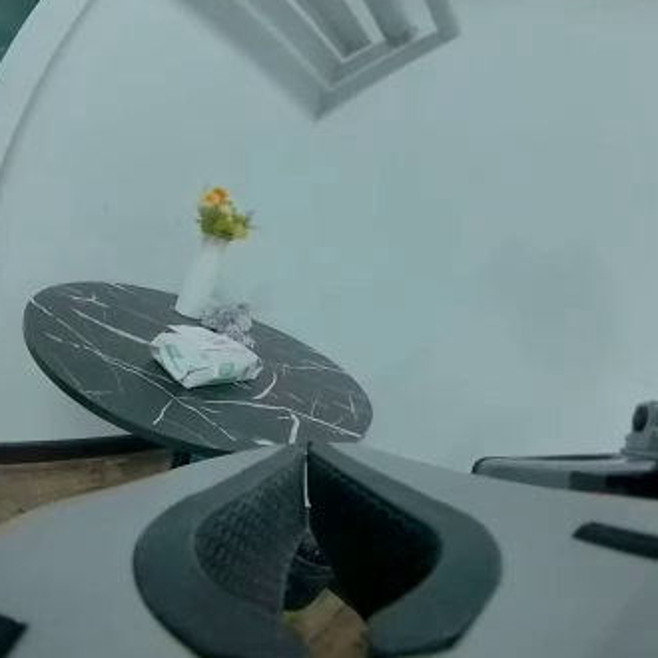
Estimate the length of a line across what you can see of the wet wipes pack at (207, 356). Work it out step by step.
Physical size ≈ 18.5 cm
Edges: (152, 356), (258, 356)
Apparent size = 258 - 152 = 106 px
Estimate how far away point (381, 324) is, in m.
0.901
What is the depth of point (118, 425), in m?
0.299
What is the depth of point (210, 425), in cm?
36.4
